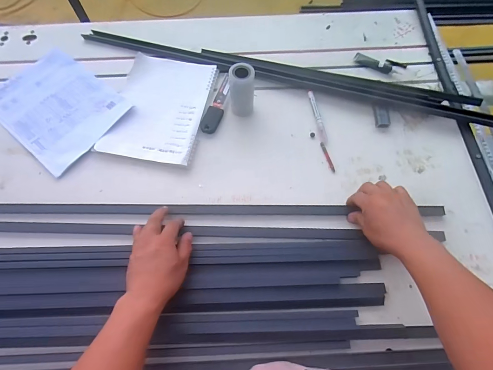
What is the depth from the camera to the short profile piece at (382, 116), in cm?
62.4
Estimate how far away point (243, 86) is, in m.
0.57
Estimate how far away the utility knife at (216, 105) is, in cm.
63.6
